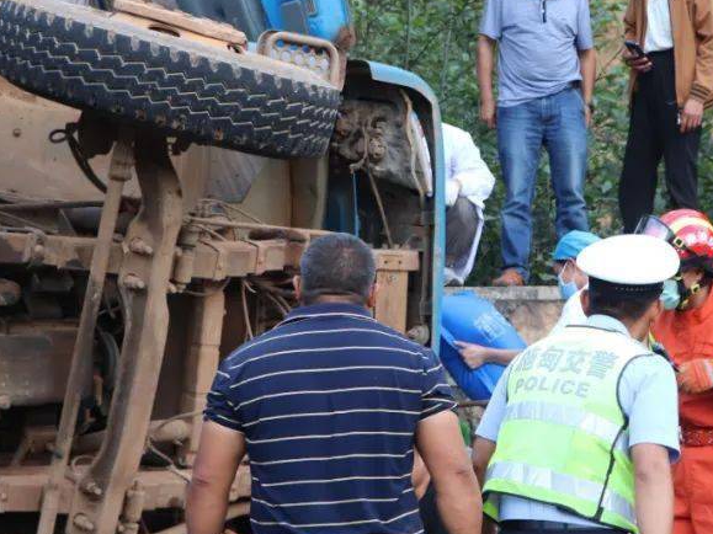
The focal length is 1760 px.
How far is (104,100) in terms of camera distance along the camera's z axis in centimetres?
480

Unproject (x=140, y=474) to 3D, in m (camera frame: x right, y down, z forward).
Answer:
(-0.68, 0.65, 5.53)

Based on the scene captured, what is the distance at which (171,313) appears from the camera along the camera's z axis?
5717 mm

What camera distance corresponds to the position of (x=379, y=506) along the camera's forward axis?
13.3 ft

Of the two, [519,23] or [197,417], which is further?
[519,23]

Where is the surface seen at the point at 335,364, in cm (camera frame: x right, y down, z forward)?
(-5, 23, 405)

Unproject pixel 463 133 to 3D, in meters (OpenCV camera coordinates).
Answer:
(0.46, -0.58, 7.58)

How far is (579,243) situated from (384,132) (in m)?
1.03

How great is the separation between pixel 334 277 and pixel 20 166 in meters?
2.26

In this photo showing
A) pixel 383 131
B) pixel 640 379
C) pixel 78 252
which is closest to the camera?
pixel 640 379

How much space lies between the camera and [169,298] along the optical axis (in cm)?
569

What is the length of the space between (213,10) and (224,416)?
3.00m

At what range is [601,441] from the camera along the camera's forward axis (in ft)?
13.7

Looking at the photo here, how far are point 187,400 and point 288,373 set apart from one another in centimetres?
169

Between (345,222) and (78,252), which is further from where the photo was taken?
(345,222)

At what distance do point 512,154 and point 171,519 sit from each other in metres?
2.89

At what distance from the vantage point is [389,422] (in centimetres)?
405

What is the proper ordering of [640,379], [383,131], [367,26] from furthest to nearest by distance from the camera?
[367,26]
[383,131]
[640,379]

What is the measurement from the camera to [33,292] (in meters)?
5.63

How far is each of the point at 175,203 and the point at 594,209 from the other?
4.23 meters

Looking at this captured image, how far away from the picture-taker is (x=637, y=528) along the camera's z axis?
13.7ft

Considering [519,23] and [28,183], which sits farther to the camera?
[519,23]

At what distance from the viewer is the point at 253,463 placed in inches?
162
